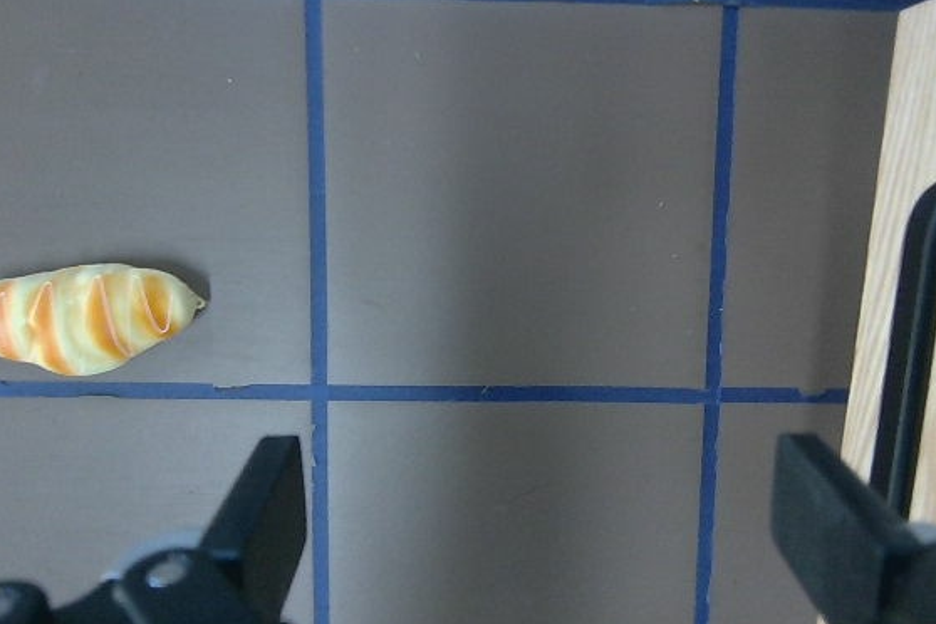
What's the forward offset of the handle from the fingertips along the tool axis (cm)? Roughly 8.0 cm ahead of the tips.
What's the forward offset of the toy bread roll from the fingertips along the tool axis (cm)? Roughly 25.4 cm ahead of the tips.
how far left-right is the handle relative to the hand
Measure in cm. From here, 11.9 cm to the right.
